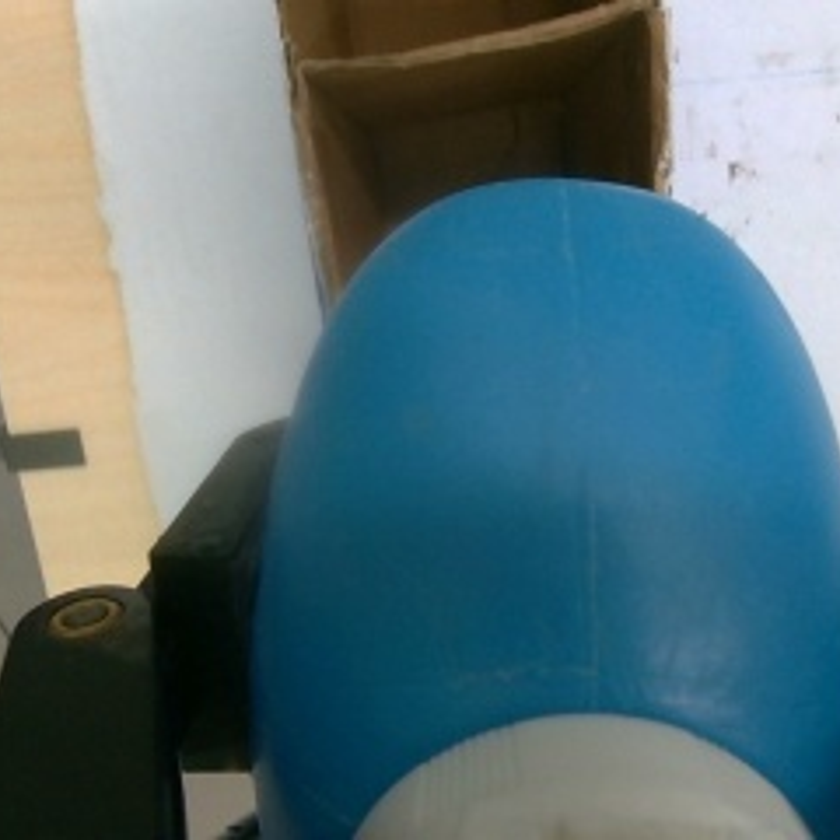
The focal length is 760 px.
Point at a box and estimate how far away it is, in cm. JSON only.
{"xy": [474, 127], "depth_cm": 36.0}
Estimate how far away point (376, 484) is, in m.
0.069
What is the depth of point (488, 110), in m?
0.354
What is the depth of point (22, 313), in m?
0.408
